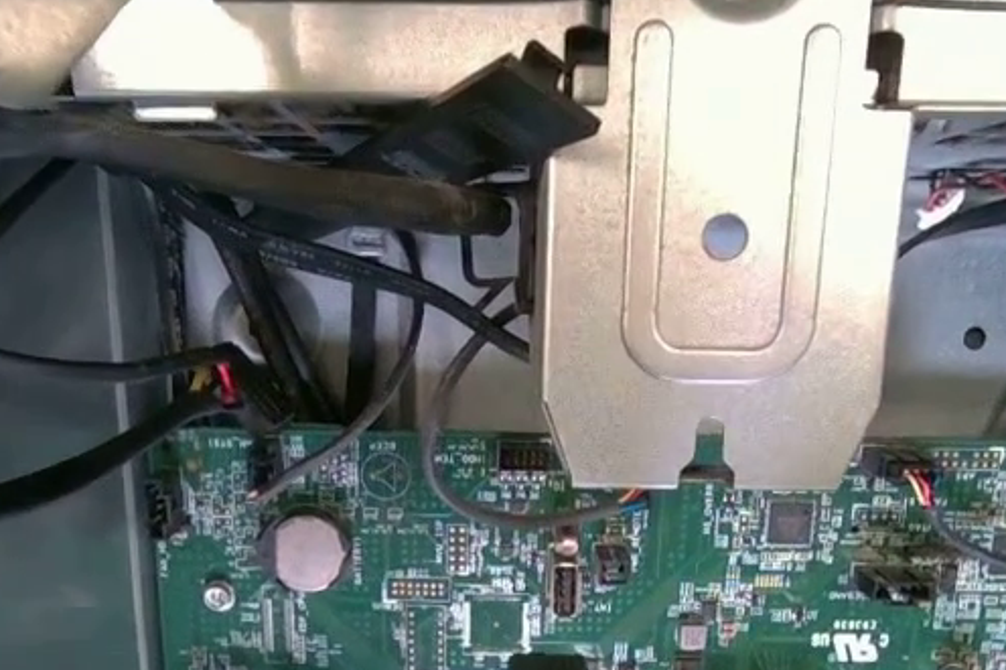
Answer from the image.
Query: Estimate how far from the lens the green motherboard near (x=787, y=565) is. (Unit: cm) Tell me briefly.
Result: Maybe 20.3 cm.
